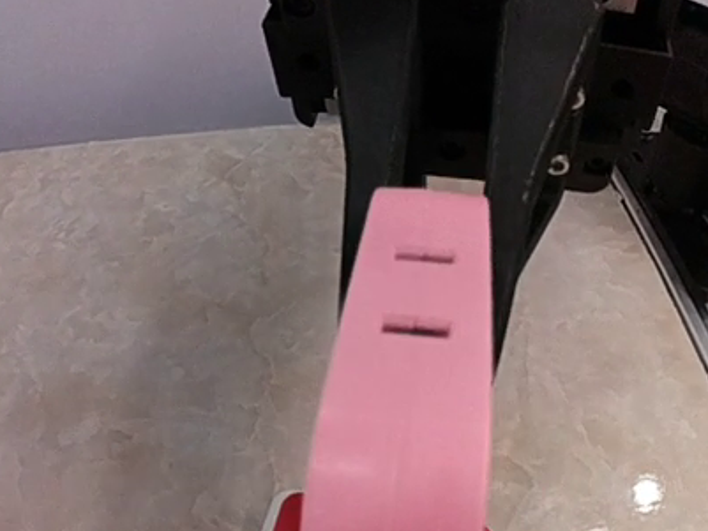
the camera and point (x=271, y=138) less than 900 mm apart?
yep
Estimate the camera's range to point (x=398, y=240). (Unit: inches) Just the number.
3.3
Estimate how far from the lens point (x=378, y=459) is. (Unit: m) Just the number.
0.060
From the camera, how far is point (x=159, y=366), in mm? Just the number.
324
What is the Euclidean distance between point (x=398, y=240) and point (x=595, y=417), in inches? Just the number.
9.6
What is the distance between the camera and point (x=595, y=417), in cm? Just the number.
28.4
